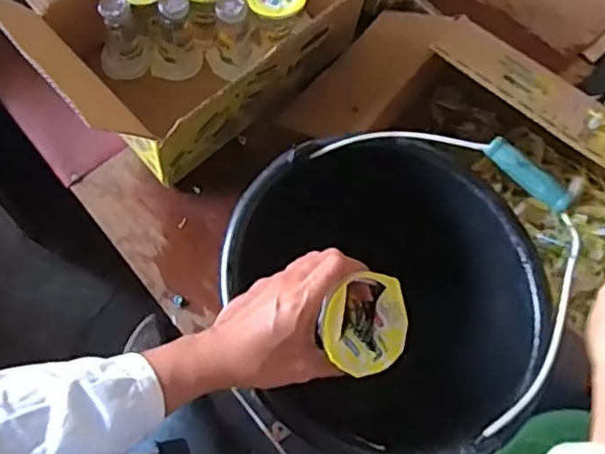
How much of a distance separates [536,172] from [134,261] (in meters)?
0.451

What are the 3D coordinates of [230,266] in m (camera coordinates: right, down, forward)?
(-0.064, 0.033, 0.528)

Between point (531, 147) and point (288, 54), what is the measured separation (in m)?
0.318

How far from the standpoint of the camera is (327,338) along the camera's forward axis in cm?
46.6

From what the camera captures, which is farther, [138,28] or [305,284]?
[138,28]

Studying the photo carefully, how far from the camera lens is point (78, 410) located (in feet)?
1.323

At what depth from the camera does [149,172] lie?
2.522 feet

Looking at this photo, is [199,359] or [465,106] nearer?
[199,359]

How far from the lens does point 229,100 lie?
690 mm

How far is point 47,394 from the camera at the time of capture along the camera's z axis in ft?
1.349

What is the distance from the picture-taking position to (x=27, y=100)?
0.775 meters

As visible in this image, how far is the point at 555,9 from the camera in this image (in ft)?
3.035

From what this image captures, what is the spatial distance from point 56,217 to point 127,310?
28.4 cm

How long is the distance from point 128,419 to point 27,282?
3.412 feet

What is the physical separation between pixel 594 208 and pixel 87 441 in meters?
0.604

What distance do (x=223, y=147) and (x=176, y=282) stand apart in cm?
18.3

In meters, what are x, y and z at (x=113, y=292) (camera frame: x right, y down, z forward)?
(-0.449, 0.153, 1.411)

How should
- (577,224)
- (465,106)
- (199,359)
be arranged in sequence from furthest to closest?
(465,106) → (577,224) → (199,359)

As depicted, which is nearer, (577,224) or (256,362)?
(256,362)

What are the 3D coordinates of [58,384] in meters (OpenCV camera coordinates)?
(-0.171, 0.109, 0.419)

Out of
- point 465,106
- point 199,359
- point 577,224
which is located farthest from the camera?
point 465,106

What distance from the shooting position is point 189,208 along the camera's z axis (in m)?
0.770

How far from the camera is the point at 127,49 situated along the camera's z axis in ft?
2.522
